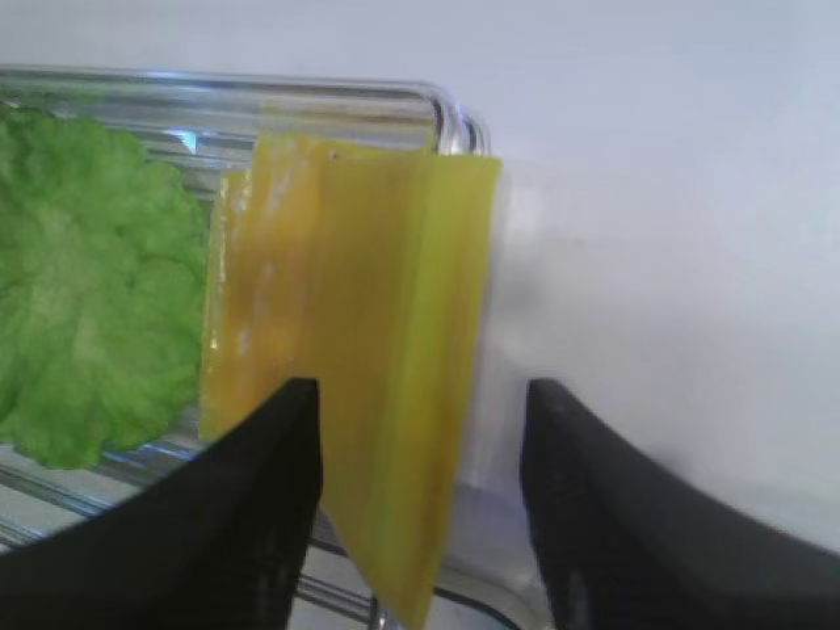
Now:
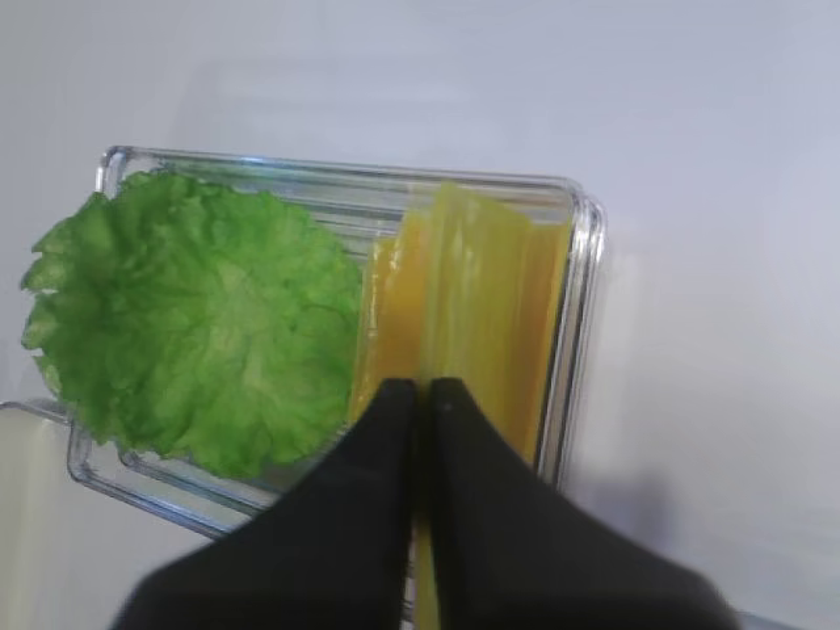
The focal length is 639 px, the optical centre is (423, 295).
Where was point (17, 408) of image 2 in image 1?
out of view
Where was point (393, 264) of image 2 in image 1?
[242, 203]
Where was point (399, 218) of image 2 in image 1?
[251, 146]
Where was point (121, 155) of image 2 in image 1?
out of view
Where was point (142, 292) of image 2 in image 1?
out of view
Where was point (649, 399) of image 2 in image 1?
[551, 358]
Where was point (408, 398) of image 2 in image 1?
on the gripper
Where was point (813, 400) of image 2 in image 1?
[735, 354]
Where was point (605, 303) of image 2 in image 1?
[502, 246]
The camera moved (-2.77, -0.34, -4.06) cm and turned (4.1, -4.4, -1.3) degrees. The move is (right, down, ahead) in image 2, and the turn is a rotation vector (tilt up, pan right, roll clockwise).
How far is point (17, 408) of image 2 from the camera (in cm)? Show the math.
Same point in image 1: out of view, so can't triangulate
Depth by eye ≈ 36.9 cm
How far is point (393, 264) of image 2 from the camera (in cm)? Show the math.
Same point in image 1: (242, 203)
Lens distortion: small
Without the rotation = (242, 203) rotated by (-4.1, 4.4, 1.3) degrees = (297, 247)
Shift in x = 297 - 393 = -96 px
Pixels from centre = 297 - 423 = -126 px
Depth = (focal length * move right - pixels from centre * move ahead) / shift = (639 * (-2.77) - (-126) * (-4.06)) / (-96) = (-1770.03 - 511.56) / (-96) = -2281.59 / (-96) = 23.8 cm
